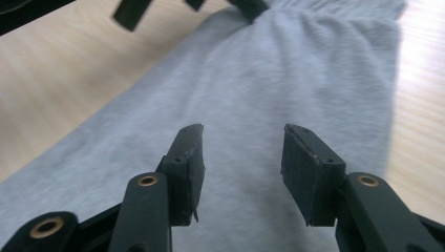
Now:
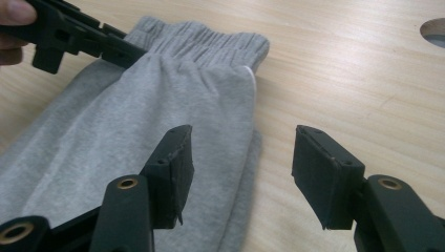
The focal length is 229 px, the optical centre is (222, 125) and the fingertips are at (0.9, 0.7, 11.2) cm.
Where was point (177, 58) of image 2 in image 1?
[312, 11]
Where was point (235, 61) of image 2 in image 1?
[377, 16]
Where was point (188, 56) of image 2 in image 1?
[322, 11]
